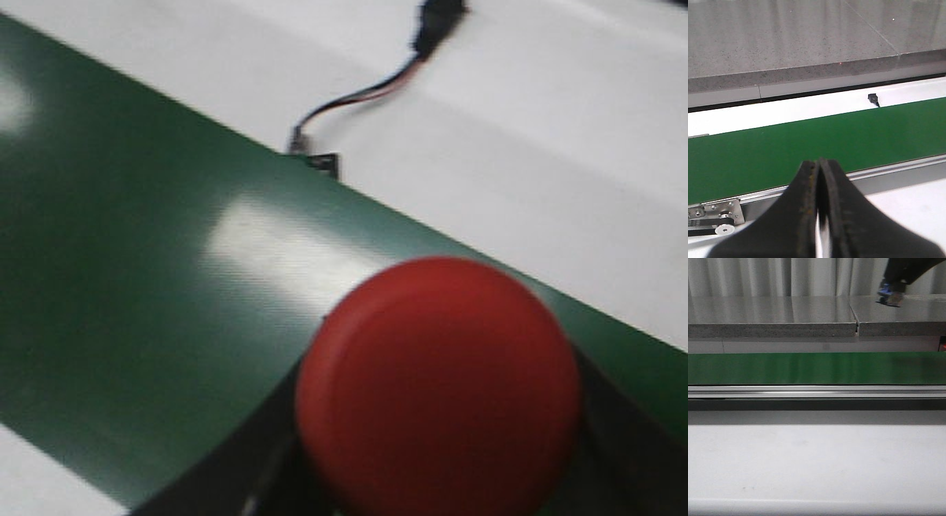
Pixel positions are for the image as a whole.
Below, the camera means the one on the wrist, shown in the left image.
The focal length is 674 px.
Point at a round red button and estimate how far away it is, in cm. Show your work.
Location: (437, 397)
Opposite edges: (318, 474), (562, 332)
Size in the image = sqrt((562 - 318)^2 + (474 - 332)^2) = 282 px
Real size: about 3.6 cm
Depth = focal length * real size / size in the image = 674 * 3.6 / 282 = 8.6 cm
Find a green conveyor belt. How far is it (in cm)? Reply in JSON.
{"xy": [153, 294], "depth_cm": 27.9}
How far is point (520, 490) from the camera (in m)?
0.08
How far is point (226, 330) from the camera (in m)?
0.27
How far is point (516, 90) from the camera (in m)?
0.36
